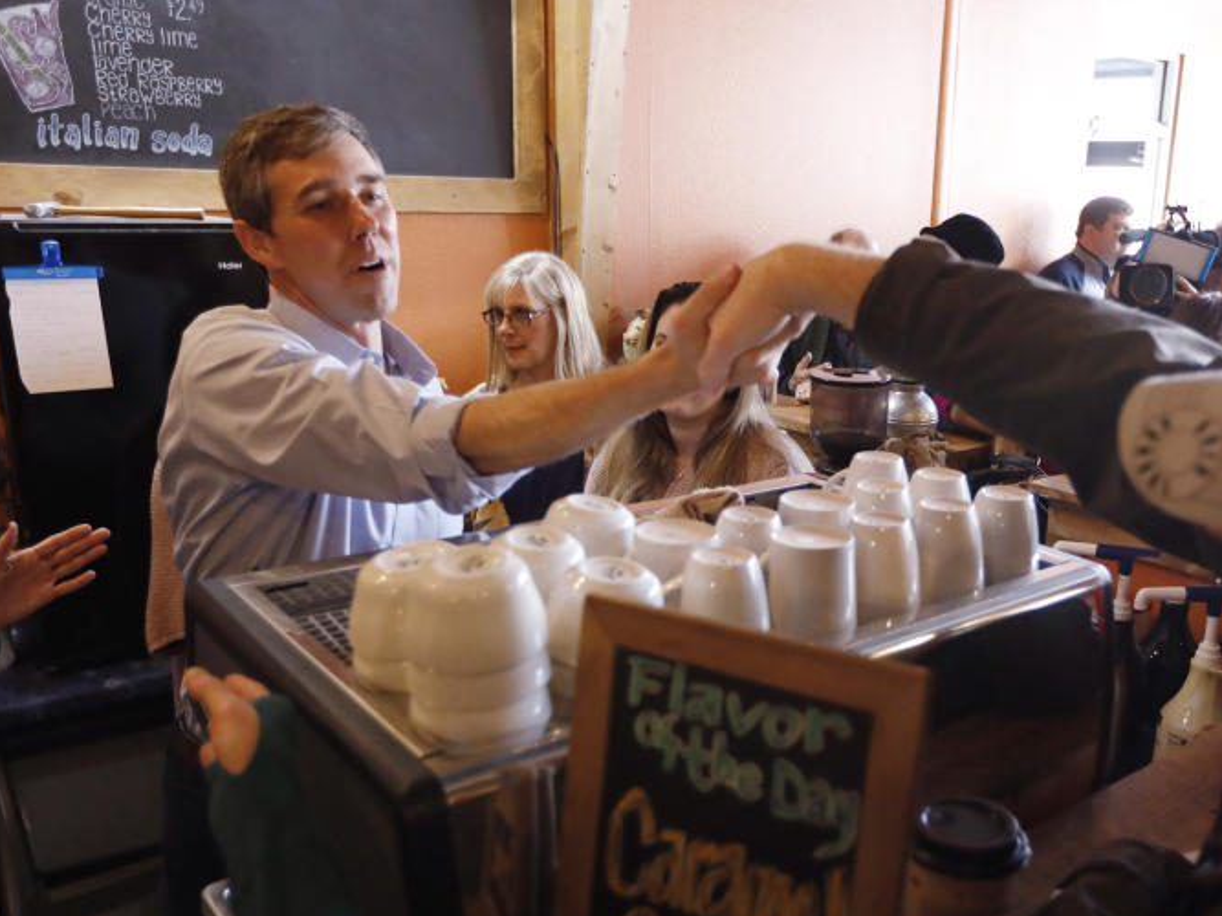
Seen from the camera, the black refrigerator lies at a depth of 2.28 m.
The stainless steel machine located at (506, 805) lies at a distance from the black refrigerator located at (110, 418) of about 1.68 m.
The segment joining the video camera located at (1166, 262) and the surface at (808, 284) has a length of 3.46 m.
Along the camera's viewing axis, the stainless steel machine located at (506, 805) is 0.97 m out.
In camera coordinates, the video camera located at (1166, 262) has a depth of 4.43 m.
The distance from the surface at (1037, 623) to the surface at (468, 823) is 0.60 m.
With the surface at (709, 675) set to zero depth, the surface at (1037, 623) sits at 0.41 m.
